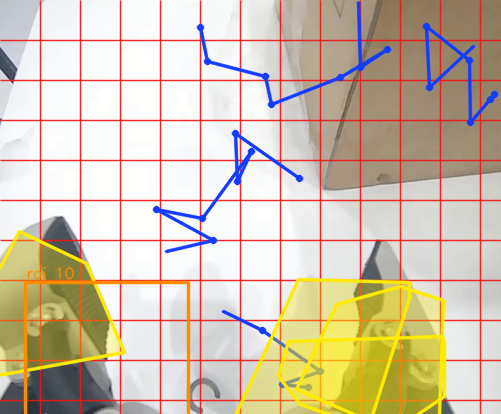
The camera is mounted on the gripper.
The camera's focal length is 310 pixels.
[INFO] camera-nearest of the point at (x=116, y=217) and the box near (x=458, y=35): the box near (x=458, y=35)
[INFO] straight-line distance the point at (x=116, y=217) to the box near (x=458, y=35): 21.6 cm
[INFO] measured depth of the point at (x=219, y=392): 16.3 cm
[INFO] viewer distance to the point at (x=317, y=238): 20.9 cm
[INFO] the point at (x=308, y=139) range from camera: 24.9 cm
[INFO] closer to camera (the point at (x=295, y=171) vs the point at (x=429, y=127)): the point at (x=429, y=127)
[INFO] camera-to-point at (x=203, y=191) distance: 23.0 cm
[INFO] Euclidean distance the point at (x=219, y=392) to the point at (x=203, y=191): 13.4 cm
